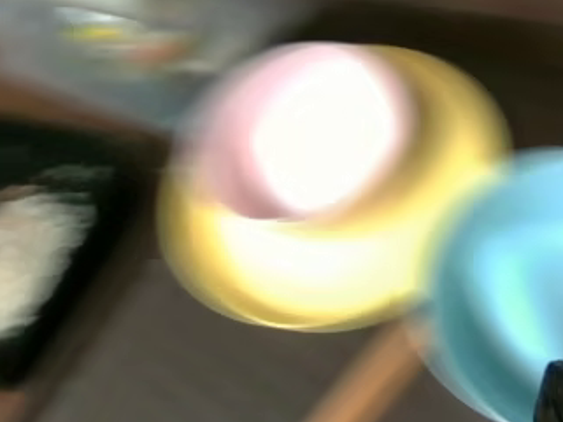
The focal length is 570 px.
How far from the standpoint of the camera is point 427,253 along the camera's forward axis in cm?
24.9

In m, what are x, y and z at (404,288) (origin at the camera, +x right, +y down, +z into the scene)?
(0.061, 0.038, 0.289)

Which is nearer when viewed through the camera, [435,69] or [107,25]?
[435,69]

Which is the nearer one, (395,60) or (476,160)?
(476,160)

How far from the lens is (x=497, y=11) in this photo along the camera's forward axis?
1.179 feet

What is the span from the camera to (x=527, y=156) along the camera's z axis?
1.006 feet

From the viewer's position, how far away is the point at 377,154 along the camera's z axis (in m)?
0.318

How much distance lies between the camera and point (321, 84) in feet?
1.191

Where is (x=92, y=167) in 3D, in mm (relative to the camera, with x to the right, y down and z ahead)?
(-147, -34, 432)

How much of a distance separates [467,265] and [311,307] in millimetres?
84

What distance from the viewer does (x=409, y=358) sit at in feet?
0.907

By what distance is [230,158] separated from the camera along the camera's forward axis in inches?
14.41

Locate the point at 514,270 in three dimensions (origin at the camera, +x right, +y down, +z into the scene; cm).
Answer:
(10.9, 2.8, 27.5)

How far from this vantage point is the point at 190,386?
0.316m

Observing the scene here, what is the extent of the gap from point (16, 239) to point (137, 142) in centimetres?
12.0

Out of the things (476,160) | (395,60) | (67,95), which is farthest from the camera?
(67,95)

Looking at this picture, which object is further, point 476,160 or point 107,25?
point 107,25

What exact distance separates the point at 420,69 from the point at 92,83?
28.1cm

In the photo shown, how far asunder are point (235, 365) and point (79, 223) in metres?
0.174

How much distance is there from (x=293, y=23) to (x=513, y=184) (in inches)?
8.78

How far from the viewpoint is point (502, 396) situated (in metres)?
0.232

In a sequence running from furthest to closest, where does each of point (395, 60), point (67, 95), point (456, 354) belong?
point (67, 95), point (395, 60), point (456, 354)

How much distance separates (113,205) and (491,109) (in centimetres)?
25.7
